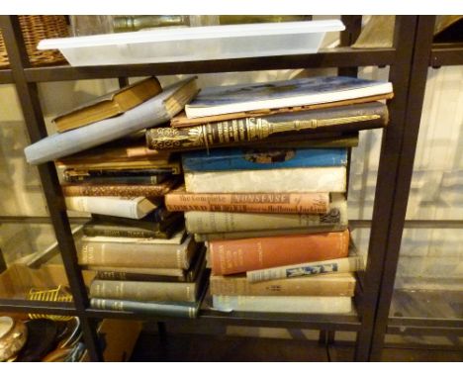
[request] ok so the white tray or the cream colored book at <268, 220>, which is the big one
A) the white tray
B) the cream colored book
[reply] A)
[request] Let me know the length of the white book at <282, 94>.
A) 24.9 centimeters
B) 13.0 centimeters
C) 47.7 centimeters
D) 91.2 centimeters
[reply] A)
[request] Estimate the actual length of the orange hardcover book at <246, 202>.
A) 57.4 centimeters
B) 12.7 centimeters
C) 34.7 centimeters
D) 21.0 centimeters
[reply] D)
